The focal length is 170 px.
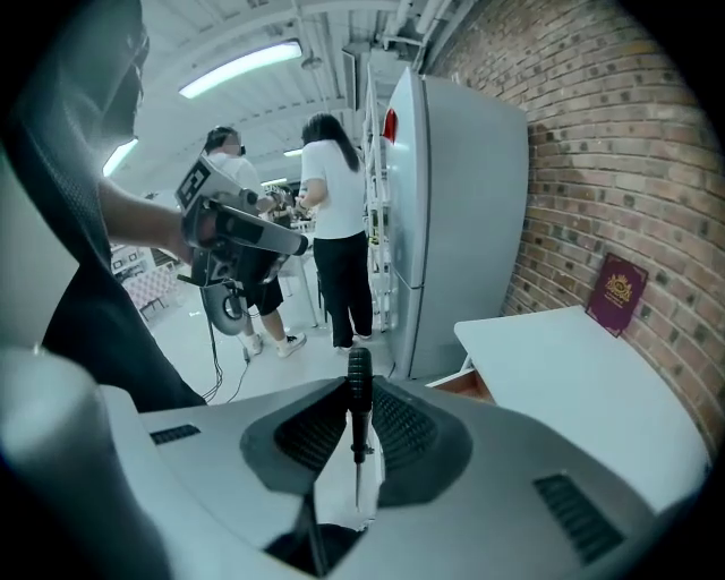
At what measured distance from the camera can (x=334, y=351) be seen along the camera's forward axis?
1.188 m

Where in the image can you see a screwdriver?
[359,373]

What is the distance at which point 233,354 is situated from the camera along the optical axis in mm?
1148

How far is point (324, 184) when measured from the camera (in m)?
0.722

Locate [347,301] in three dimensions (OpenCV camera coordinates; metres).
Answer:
(-0.084, 0.040, 1.060)

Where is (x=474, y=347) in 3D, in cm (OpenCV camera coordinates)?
(23.2, 10.6, 30.8)

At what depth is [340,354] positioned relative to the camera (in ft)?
3.836

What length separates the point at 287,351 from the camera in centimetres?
115.9

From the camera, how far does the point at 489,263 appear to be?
2.075 feet

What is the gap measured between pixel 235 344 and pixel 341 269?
3.730ft

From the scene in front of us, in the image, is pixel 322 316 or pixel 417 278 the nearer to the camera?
pixel 417 278

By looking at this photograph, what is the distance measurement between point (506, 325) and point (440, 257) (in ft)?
1.158

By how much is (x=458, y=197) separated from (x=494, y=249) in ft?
0.921

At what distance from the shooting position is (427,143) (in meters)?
0.435

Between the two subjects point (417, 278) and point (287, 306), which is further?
point (287, 306)

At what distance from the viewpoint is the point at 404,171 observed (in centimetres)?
57.1

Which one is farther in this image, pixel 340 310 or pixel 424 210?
pixel 340 310

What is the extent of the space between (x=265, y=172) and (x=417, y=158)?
4.302 meters
